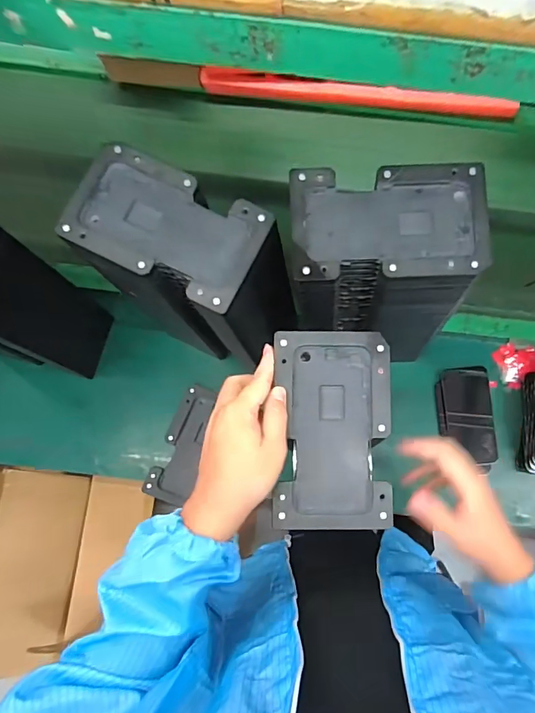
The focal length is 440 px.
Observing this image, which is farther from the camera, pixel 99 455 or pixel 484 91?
pixel 99 455

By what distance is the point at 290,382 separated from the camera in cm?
42.7

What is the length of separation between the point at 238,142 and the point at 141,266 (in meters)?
0.613

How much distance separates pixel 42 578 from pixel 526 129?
1327 mm

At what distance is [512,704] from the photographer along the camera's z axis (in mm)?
236

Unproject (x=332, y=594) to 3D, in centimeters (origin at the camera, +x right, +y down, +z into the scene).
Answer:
(6.4, 23.8, 39.4)

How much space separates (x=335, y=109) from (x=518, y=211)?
39.9 cm

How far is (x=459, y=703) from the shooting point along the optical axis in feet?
0.782

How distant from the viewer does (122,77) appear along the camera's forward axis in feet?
3.165

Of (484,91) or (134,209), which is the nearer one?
(484,91)

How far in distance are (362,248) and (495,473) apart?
1.443 feet

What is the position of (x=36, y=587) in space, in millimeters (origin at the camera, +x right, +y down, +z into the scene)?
(-504, 521, 976)

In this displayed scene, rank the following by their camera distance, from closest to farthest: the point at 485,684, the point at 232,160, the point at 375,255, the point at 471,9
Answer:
the point at 485,684 < the point at 471,9 < the point at 375,255 < the point at 232,160

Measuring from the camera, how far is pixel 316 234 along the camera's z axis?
45.1cm

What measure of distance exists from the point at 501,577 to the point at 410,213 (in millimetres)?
365

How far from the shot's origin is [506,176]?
2.806 feet

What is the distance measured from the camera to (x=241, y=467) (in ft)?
1.179

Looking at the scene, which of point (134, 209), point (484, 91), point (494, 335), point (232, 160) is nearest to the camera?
point (484, 91)

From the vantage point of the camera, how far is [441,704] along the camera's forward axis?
0.239 m

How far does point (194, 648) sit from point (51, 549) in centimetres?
80.9

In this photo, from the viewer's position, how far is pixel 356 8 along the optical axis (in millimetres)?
341

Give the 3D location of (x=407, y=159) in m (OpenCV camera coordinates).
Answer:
(0.285, -0.376, 0.919)
